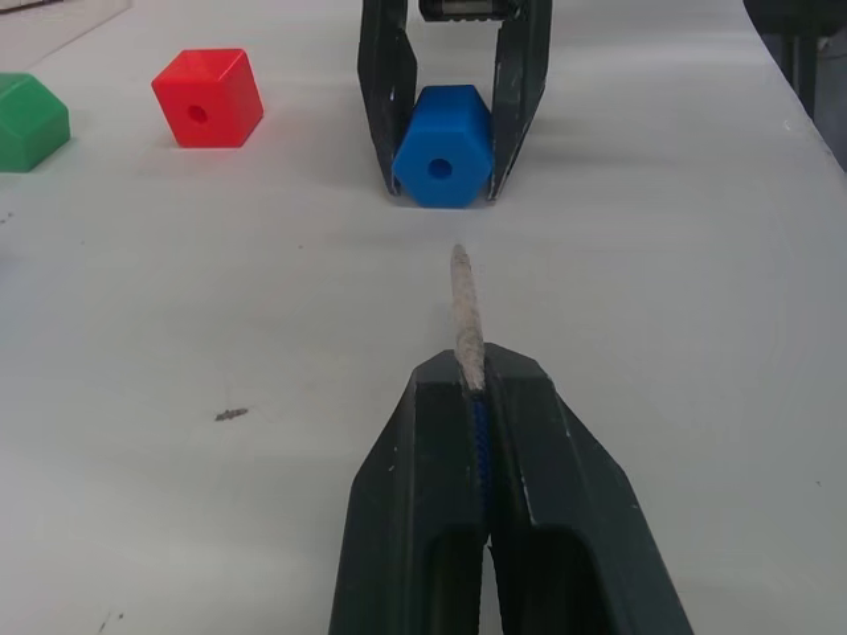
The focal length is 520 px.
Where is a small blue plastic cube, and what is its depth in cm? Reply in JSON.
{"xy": [444, 147], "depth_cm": 15.6}
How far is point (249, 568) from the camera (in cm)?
10.2
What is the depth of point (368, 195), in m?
0.186
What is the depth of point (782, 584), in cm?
9.1
